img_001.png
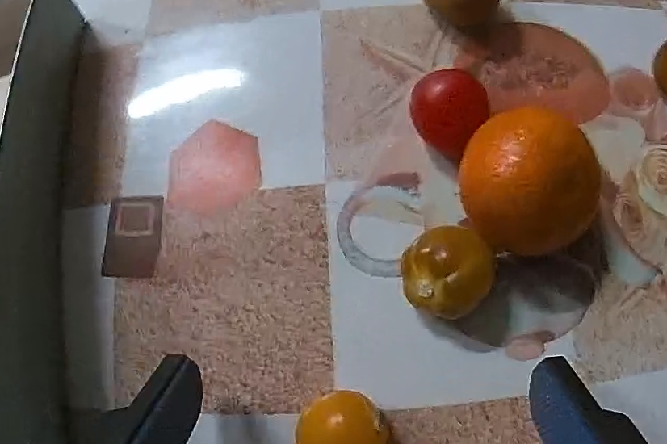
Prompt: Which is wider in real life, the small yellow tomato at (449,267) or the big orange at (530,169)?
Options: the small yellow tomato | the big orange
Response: the big orange

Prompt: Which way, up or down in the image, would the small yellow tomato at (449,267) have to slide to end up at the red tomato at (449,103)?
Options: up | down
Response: up

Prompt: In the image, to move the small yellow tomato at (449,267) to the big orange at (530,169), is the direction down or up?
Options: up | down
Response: up

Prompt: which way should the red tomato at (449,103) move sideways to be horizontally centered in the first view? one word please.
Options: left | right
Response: left

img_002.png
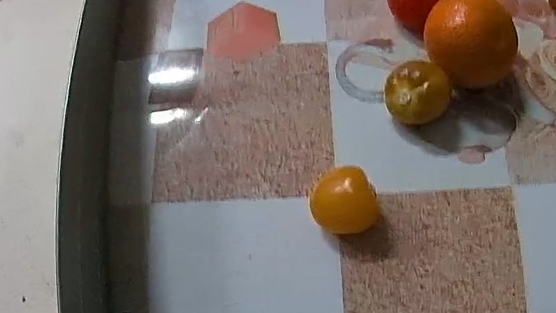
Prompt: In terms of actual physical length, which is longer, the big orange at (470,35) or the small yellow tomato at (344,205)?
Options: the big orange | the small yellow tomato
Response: the big orange

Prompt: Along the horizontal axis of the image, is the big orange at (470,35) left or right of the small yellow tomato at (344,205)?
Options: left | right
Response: right

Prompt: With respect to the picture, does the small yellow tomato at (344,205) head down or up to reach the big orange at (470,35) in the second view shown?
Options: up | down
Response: up

